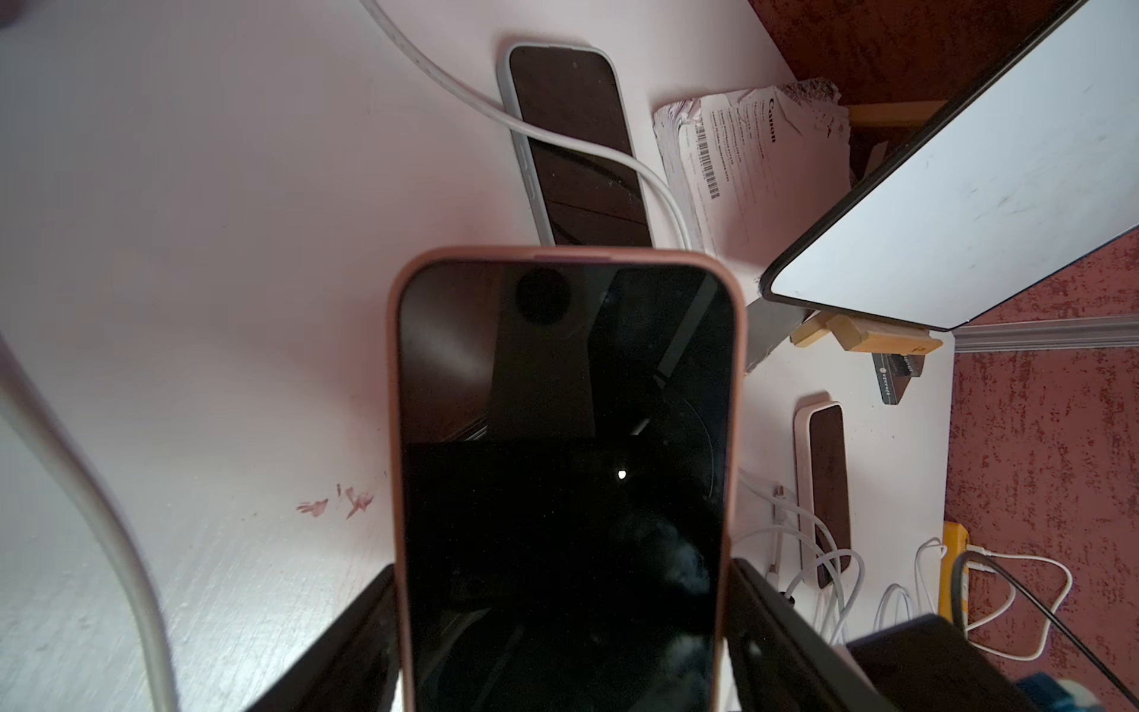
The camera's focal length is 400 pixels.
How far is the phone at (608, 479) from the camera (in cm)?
8.1
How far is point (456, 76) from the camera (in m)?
0.19
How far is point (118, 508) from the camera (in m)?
0.12
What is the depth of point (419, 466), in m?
0.08
